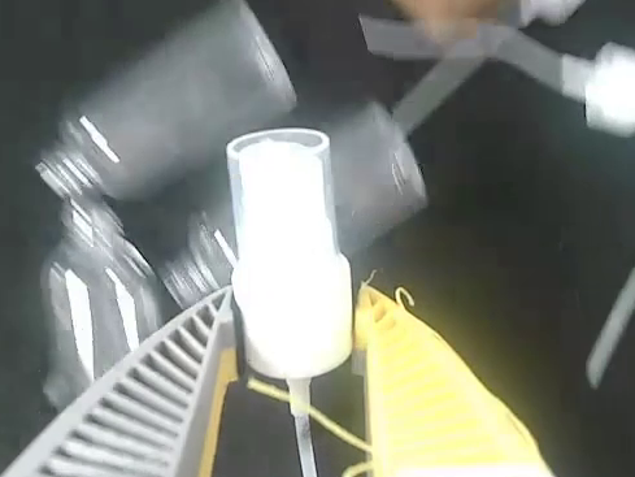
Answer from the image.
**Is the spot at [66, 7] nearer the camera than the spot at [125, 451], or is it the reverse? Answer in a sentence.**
Between the spot at [66, 7] and the spot at [125, 451], the one more in the foreground is the spot at [125, 451].

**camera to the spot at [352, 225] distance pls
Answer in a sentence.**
The scene depth at the spot at [352, 225] is 28.6 cm.

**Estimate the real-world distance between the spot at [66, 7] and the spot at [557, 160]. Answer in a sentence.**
distance from the spot at [66, 7] to the spot at [557, 160] is roughly 28.0 cm

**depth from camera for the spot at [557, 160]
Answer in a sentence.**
The scene depth at the spot at [557, 160] is 28.7 cm.

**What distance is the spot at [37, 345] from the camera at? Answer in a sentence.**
From the lens, the spot at [37, 345] is about 28.4 cm away.

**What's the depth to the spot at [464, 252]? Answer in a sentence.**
The estimated depth of the spot at [464, 252] from the camera is 27.8 cm.

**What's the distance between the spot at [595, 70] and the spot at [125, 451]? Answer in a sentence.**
The 3D distance between the spot at [595, 70] and the spot at [125, 451] comes to 29.4 cm.

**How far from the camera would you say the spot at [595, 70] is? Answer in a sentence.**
Along the camera's viewing axis, the spot at [595, 70] is 29.7 cm out.

